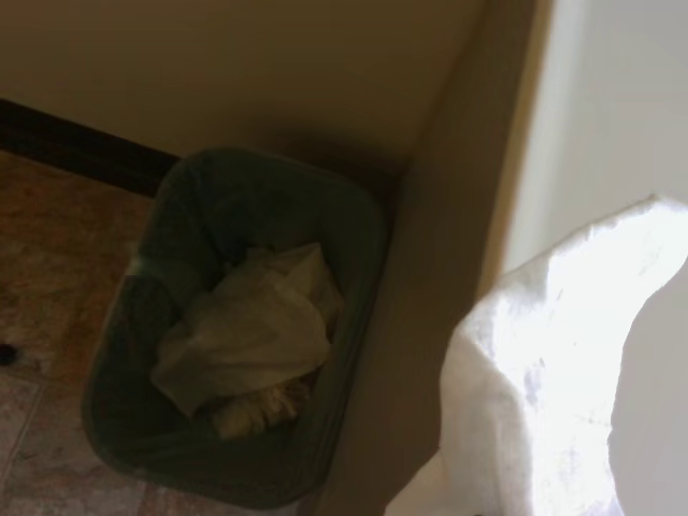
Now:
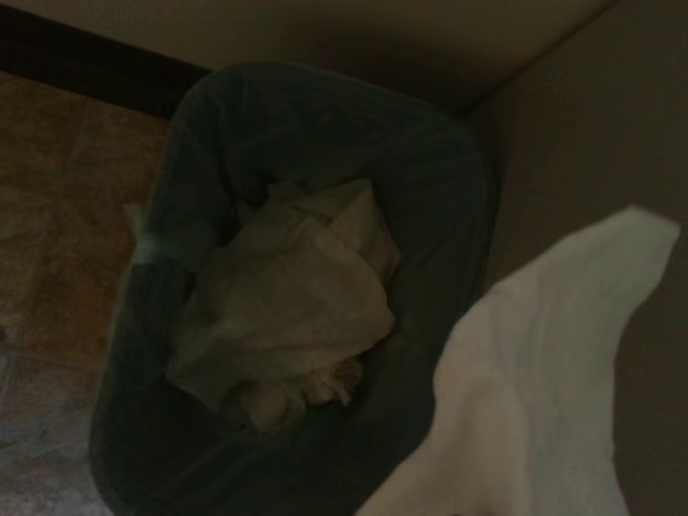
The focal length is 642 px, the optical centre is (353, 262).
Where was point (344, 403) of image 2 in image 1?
[291, 416]
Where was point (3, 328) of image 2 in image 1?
[39, 362]
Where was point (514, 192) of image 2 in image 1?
[395, 235]
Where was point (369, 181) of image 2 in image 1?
[318, 244]
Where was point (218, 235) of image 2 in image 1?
[204, 283]
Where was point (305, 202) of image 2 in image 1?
[272, 260]
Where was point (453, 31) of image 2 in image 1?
[360, 131]
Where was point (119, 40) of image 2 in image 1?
[148, 146]
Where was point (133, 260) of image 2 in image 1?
[126, 273]
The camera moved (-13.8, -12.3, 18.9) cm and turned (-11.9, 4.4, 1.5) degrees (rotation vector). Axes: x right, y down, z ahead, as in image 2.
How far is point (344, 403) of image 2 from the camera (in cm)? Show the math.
Same point in image 1: (291, 416)
Lens distortion: small
Without the rotation = (291, 416) rotated by (11.9, -4.4, -1.5) degrees = (245, 283)
Disparity in y = 283 - 403 = -120 px
Pixels from centre = 283 - 262 = 21 px
Depth = (focal length * move down - pixels from centre * move ahead) / disparity = (642 * (-12.3) - 21 * 18.9) / (-120) = (-7896.6 - 396.9) / (-120) = -8293.5 / (-120) = 69.1 cm
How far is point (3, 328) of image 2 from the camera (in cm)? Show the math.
Same point in image 1: (39, 362)
Lens distortion: small
Without the rotation = (39, 362) rotated by (11.9, -4.4, -1.5) degrees = (-19, 238)
Disparity in y = 238 - 328 = -90 px
Pixels from centre = 238 - 262 = -24 px
Depth = (focal length * move down - pixels from centre * move ahead) / disparity = (642 * (-12.3) - (-24) * 18.9) / (-90) = (-7896.6 - (-453.6)) / (-90) = -7443 / (-90) = 82.7 cm
